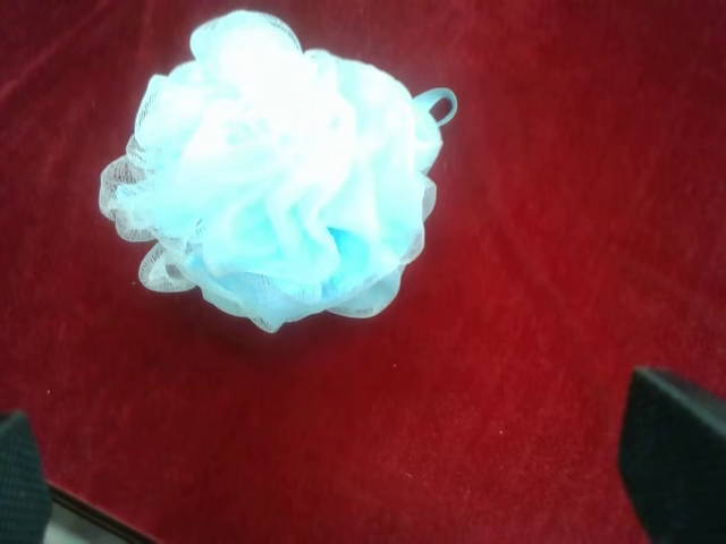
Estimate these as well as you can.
1. What is the distance between the camera and the pale blue puff at (272, 169)?
269 mm
2. Does the gap between the lens and the point at (81, 37) exceed 200 mm? Yes or no?
yes
3. From the viewpoint of this shot, is the point at (267, 309) under 400 mm away? Yes or no?
yes
